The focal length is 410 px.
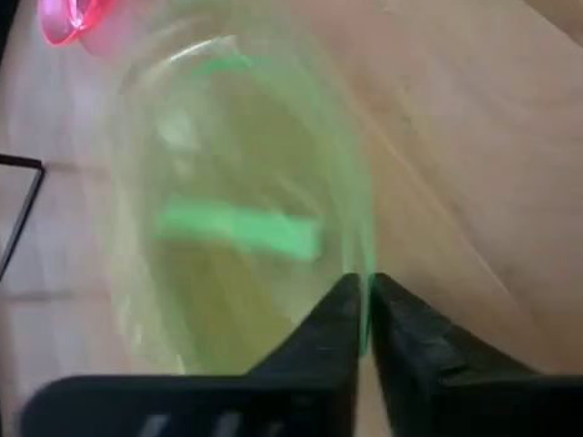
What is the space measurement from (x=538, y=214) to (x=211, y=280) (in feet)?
0.422

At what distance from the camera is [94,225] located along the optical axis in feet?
0.886

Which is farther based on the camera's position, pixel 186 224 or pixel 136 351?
pixel 136 351

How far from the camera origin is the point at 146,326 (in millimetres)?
212

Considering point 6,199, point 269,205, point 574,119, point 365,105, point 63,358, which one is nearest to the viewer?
point 574,119

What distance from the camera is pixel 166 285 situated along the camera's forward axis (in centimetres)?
20.0

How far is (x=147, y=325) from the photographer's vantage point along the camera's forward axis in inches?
8.36

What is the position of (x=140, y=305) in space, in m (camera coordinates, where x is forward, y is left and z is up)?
(0.219, 0.078, -0.045)

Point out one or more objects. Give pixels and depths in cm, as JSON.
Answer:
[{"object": "plate", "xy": [232, 232], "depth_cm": 16.5}]

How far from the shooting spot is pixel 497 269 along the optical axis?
9.0 centimetres

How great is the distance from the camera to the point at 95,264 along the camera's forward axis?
10.42 inches

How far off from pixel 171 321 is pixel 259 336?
63mm

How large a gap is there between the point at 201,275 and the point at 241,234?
33 mm

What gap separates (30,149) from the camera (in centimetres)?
38.1

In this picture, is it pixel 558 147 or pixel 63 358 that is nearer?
pixel 558 147

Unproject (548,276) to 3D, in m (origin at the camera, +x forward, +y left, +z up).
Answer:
(0.082, -0.056, -0.013)

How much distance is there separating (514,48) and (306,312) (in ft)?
0.315

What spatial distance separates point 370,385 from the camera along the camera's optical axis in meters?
0.113
